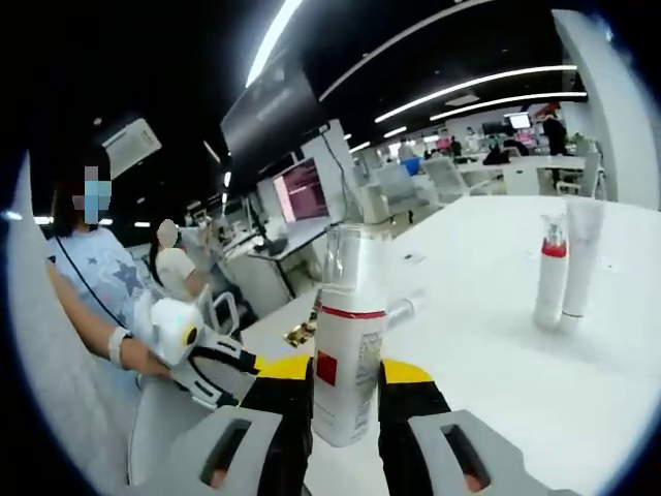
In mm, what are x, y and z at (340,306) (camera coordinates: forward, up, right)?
(89, -20, -2)

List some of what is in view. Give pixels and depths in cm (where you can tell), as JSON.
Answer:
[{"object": "desk", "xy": [497, 341], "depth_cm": 24.0}, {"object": "clear-capped white spray bottle", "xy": [348, 350]}]

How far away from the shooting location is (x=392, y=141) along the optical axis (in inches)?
187.24

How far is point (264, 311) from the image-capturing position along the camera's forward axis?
1.837 meters

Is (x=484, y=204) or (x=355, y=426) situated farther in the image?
(x=484, y=204)

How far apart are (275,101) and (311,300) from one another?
0.650 m

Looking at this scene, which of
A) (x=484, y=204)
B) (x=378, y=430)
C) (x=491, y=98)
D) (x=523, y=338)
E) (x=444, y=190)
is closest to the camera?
(x=378, y=430)

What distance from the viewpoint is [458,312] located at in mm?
333

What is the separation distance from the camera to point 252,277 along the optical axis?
1738 millimetres

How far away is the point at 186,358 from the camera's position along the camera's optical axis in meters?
0.186

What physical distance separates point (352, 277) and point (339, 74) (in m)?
3.744

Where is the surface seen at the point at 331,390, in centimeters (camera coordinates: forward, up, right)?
(9.2, -6.3, -0.7)

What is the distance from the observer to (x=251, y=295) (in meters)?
1.757

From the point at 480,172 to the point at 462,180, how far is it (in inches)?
27.10

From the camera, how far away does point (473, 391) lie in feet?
0.637

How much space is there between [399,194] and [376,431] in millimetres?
2742

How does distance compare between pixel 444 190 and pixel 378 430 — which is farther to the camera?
pixel 444 190

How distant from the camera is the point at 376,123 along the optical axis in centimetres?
454.7
